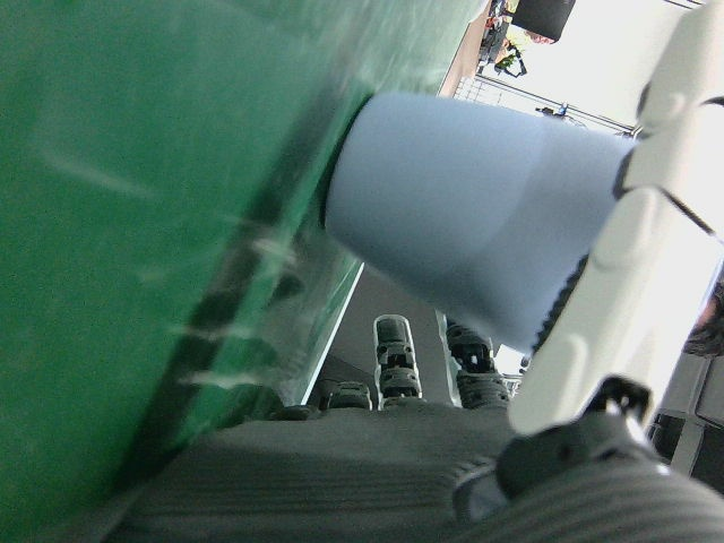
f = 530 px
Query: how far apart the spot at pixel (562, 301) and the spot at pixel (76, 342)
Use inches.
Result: It comes to 2.7 in.
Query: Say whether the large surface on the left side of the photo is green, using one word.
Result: Yes
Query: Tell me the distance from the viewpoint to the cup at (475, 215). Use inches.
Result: It's roughly 5.0 in from the lens.
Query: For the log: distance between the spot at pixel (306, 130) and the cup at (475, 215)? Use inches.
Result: About 1.8 in, straight-line.
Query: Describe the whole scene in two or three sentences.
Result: A pale blue, cup-like object sits by a glossy green surface, next to a white, jointed robotic finger. More dark and white mechanical fingers show along the lower part of the view. The background looks like an indoor room with a pale wall and assorted equipment.
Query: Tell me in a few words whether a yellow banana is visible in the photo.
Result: No, there's no banana.
